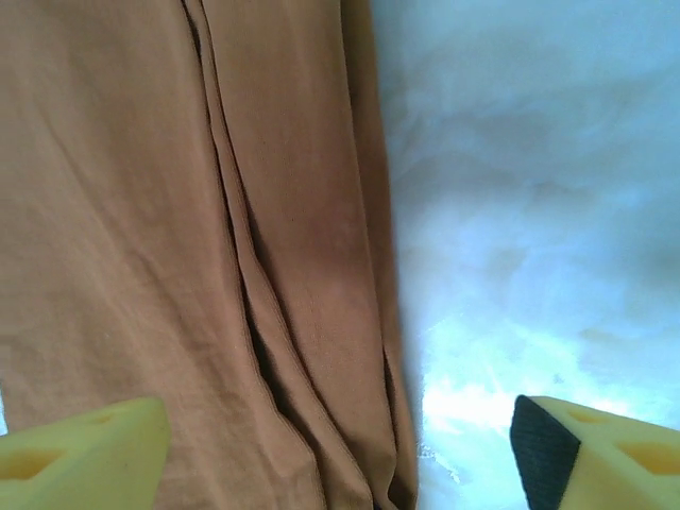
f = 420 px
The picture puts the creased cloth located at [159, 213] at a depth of 0.19 m.
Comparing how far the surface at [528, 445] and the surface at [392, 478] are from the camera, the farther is the surface at [392, 478].
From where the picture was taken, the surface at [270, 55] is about 0.15 m away.
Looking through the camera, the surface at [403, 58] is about 0.15 m away.
